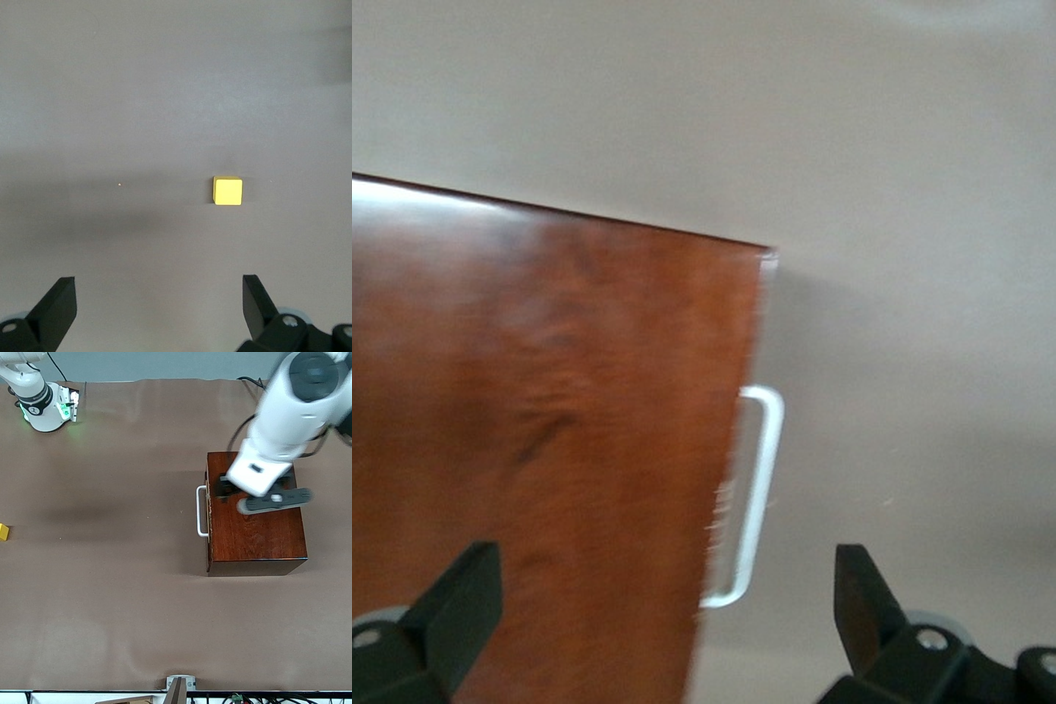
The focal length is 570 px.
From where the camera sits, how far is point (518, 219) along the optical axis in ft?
1.017

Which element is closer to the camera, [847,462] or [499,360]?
[499,360]

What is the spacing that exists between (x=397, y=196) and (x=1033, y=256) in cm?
54.4

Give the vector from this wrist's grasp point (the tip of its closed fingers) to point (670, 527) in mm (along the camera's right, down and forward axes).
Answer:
(-9, 42, 178)

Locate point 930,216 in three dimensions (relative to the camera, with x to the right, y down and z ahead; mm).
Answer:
(215, -128, 538)

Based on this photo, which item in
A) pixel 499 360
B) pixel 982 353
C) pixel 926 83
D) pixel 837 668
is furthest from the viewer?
pixel 837 668

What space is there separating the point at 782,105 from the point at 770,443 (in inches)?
12.49

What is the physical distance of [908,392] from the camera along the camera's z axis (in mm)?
564

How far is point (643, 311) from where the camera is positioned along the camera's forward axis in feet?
1.054

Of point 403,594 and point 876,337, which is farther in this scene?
point 876,337

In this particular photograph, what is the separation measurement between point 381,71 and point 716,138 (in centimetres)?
29.4

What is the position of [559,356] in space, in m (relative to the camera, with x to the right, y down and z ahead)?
(-0.082, 0.002, 0.322)

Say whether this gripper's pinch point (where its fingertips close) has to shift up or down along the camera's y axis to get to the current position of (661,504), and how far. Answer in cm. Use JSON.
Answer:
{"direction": "down", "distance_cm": 2.7}

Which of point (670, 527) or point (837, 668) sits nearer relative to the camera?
point (670, 527)

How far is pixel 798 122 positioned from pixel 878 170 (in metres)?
0.086

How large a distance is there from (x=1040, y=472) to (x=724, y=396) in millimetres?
437

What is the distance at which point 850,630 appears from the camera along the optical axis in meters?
0.136

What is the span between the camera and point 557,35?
0.493 metres

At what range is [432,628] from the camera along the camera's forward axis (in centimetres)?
11.4

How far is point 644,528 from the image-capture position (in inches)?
13.41

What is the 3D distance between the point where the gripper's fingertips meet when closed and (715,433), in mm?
172

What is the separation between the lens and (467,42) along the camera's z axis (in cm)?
48.9

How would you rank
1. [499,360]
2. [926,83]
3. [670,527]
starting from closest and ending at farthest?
[499,360], [670,527], [926,83]

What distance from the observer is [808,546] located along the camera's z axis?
1.907 ft

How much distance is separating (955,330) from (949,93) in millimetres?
221

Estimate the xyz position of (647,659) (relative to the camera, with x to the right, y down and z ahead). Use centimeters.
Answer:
(-3.6, 19.4, 35.4)

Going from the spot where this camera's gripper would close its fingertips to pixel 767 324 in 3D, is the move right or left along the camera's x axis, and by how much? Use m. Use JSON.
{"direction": "right", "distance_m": 0.071}
